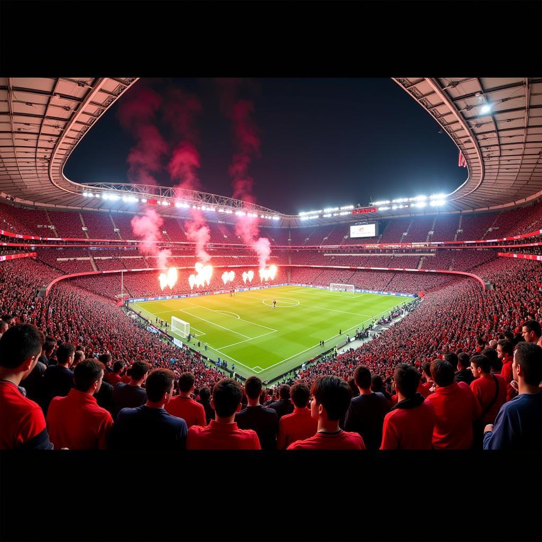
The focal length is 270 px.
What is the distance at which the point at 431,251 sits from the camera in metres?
54.1

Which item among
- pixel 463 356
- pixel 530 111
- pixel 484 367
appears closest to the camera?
pixel 484 367

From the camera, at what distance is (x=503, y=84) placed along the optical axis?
1270 cm

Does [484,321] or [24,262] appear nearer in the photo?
[484,321]

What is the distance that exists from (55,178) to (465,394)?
3766 centimetres

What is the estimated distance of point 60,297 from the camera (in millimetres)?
23328

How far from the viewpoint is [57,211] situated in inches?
1822

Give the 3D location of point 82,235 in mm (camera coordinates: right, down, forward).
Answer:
(-33035, -6272, 46750)

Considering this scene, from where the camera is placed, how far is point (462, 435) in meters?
3.25

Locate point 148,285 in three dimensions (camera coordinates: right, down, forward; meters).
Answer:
(-21.36, 2.46, 46.62)

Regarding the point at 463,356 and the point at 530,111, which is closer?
the point at 463,356

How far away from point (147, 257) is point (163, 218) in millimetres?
12319

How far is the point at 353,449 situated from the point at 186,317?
111 feet

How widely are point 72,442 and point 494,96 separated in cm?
2045

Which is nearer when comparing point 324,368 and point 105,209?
point 324,368

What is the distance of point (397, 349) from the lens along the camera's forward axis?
16.1m

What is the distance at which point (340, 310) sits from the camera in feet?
124

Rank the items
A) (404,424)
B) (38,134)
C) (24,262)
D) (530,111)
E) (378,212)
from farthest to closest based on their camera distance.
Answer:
(378,212)
(24,262)
(38,134)
(530,111)
(404,424)

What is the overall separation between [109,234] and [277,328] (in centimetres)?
4036

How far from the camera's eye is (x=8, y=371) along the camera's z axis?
2.55 m

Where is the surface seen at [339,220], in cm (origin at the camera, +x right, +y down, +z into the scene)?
(1898, -1385, 7375)

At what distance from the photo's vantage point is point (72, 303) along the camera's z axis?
74.4 ft

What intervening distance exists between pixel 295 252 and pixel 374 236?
2231 cm
